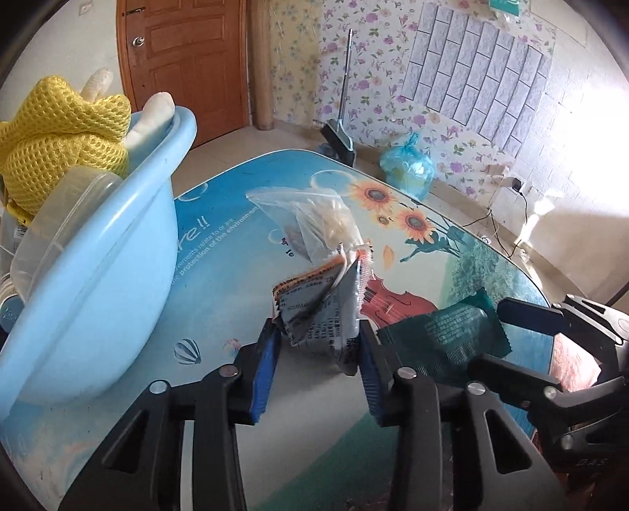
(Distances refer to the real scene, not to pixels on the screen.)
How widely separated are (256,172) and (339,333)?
19.3 centimetres

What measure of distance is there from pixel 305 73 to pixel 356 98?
15.58 inches

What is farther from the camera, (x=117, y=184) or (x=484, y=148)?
(x=484, y=148)

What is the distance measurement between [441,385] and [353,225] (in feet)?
0.384

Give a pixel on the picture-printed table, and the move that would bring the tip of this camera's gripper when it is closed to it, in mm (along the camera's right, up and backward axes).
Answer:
(212, 291), offset (-65, 17, -12)

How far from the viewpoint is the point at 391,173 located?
1.078 metres

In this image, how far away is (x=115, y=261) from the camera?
0.065 meters

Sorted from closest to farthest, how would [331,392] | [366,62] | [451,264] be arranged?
1. [331,392]
2. [451,264]
3. [366,62]

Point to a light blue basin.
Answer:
[98, 274]

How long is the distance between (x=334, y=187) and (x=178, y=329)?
0.178 metres

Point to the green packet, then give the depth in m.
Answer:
(444, 334), 0.120 m

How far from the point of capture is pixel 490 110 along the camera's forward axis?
0.718 metres

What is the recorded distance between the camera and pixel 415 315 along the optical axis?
0.454ft

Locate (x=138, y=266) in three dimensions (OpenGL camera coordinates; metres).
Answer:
(-0.076, -0.001, -0.083)

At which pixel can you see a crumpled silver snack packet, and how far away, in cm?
[322,315], 10.8 cm

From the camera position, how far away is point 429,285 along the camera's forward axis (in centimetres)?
15.3

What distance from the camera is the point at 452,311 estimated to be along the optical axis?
13.1cm

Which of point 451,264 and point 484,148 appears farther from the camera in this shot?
point 484,148

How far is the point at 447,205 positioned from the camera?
3.777ft

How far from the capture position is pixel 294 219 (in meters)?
0.172

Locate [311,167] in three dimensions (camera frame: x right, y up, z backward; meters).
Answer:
(-0.005, 0.102, -0.243)
